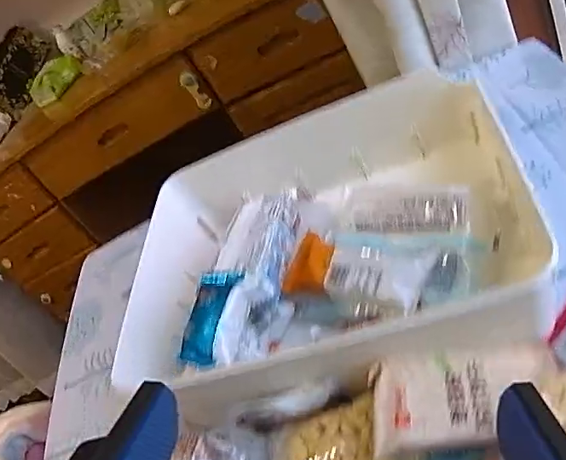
**Question:** What is the distance between the camera and the spot at 334,454?
**Answer:** approx. 30.5 centimeters

**Question:** Quick one: depth of the spot at 194,87?
**Answer:** approx. 104.7 centimeters

**Question:** Do you think the spot at 263,127 or the spot at 372,147 is closer to the camera?
**Answer:** the spot at 372,147

**Question:** how far away is the spot at 493,313 from the camera in this shot
**Answer:** approx. 27.0 centimeters

**Question:** Estimate how far the spot at 498,106 lies from the spot at 194,87 in the physical scene.
**Answer:** approx. 70.9 centimeters

**Question:** what's the gap in depth from the spot at 389,297 to the spot at 498,106
**Answer:** approx. 14.7 centimeters

